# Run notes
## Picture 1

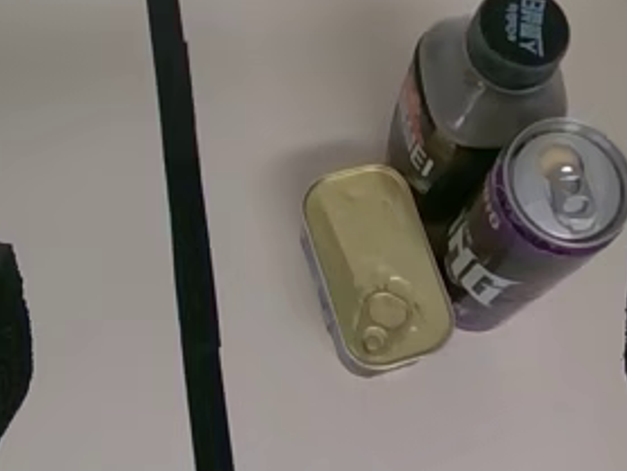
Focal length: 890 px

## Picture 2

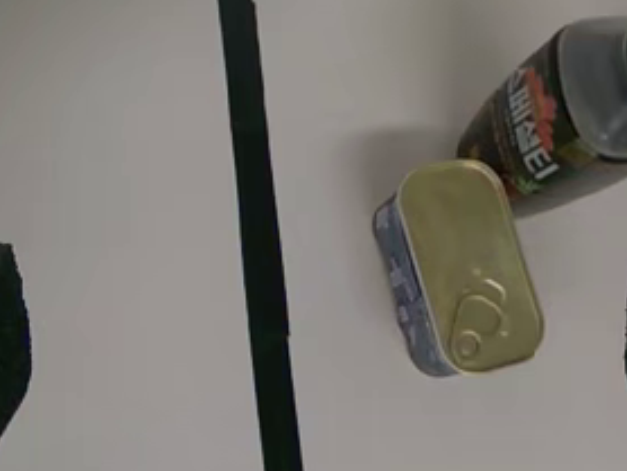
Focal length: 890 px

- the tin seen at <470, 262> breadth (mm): 66
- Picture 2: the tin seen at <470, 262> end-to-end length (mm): 99
